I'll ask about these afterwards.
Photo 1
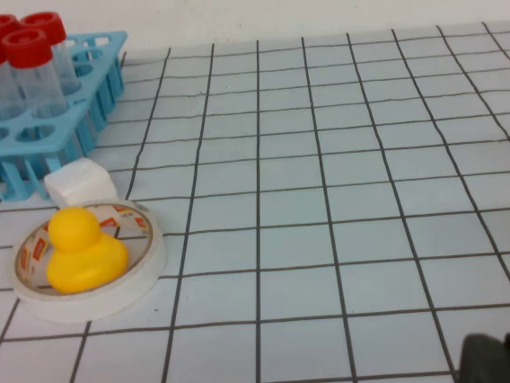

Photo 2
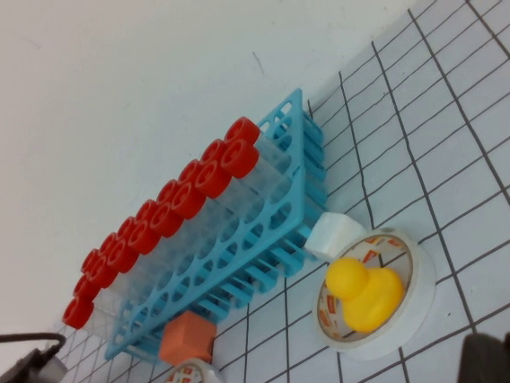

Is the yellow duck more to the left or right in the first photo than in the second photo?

left

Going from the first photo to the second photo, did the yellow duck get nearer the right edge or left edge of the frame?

right edge

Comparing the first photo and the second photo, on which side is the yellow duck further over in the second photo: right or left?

right

